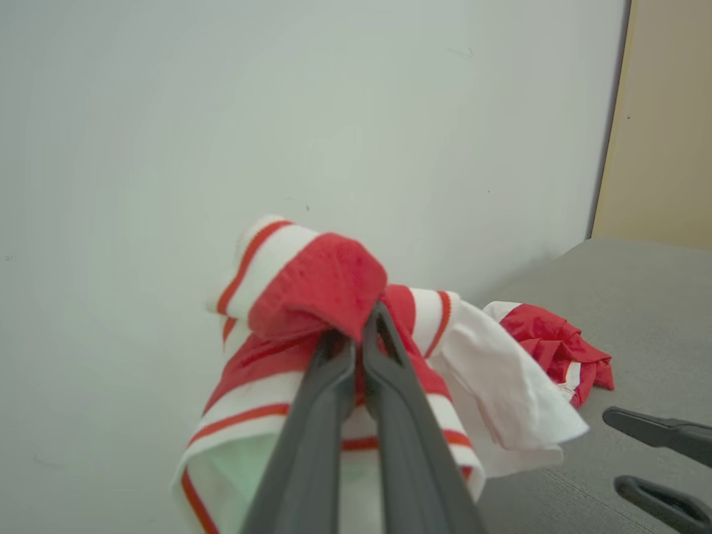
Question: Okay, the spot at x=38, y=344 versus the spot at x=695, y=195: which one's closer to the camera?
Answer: the spot at x=38, y=344

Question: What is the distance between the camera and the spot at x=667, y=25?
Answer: 106.8 cm

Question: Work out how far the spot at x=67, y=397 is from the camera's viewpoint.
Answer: 38.8 cm

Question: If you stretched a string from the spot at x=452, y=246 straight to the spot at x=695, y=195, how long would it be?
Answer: 89.4 cm

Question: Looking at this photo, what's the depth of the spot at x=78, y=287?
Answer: 37.9 cm

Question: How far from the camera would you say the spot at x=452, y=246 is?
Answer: 84.3 cm

